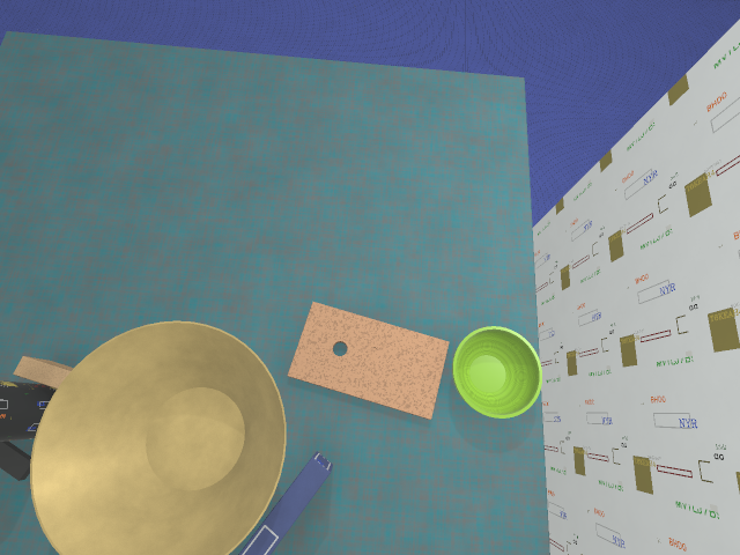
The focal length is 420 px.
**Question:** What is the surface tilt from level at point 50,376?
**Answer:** 0 degrees.

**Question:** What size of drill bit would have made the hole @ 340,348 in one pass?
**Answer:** 2.0 cm.

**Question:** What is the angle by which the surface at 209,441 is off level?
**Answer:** 0 degrees.

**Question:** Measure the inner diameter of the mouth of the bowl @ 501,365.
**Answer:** 10.9 cm.

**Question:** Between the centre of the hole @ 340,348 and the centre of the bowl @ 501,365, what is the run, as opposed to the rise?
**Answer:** 20.7 cm.

